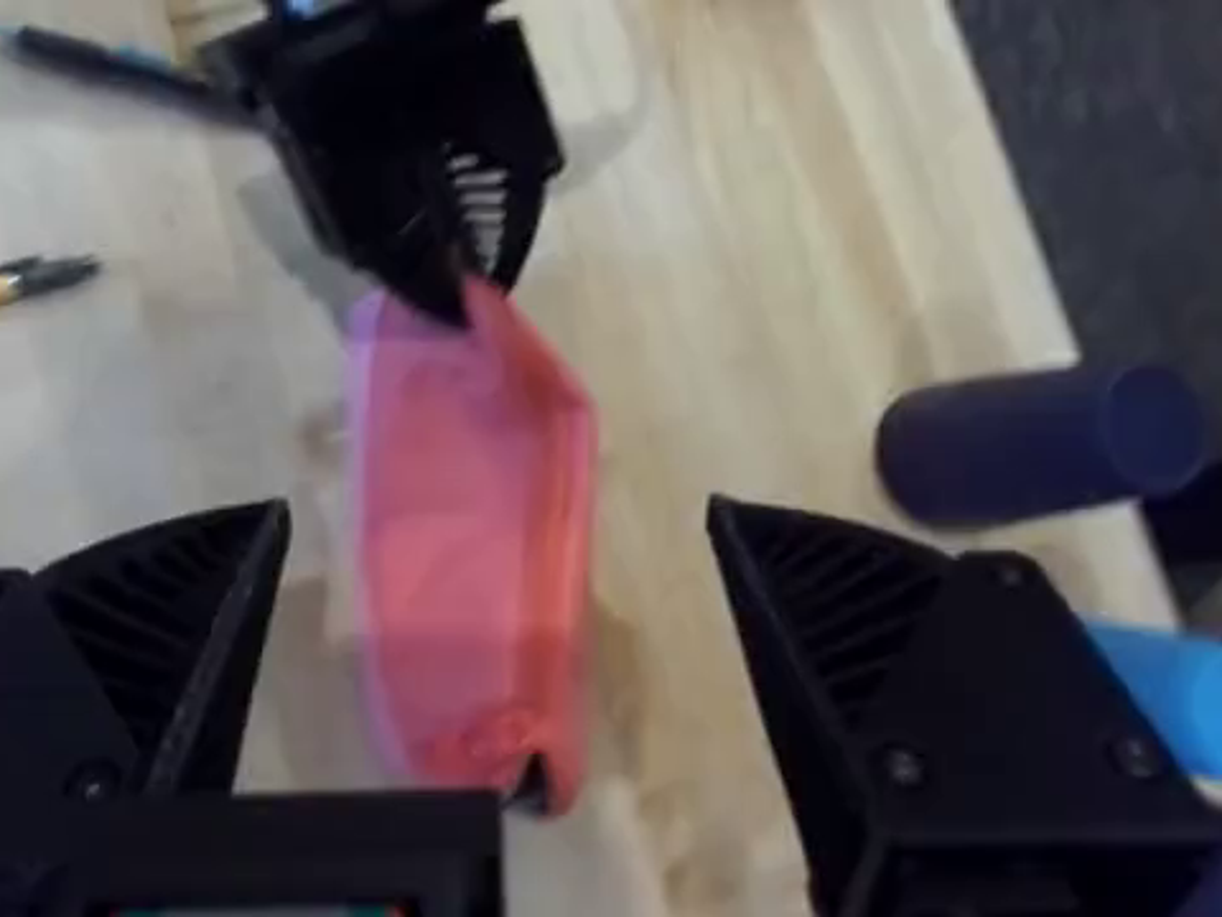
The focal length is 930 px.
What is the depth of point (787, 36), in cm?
48.6
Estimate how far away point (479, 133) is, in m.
0.31
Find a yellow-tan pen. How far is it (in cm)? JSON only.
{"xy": [8, 281], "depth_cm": 37.7}
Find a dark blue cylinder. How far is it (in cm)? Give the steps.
Position in the image: (1032, 444)
Edge pixels: (1030, 373), (1050, 512)
Size in the image = √((1050 − 1030)² + (512 − 373)²) = 140 px
Physical size ≈ 5.9 cm
Depth = focal length × physical size ÷ size in the image = 930 × 5.9 ÷ 140 = 39.2 cm
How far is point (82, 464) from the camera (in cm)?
38.3
